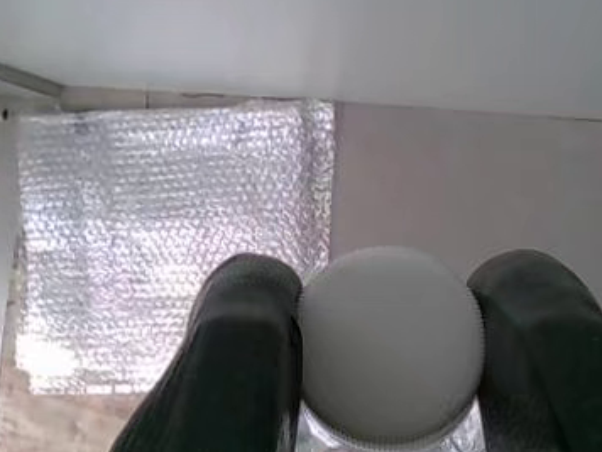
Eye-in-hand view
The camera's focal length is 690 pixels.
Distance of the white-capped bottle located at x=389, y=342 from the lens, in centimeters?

8.8 centimeters.

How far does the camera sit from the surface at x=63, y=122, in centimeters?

70.4 centimeters.

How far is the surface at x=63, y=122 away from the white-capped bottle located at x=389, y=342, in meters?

0.675 meters.

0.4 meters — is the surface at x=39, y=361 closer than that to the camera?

Nope.

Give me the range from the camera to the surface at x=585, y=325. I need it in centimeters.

7.4 centimeters.

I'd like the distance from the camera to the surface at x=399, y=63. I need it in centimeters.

48.1 centimeters.

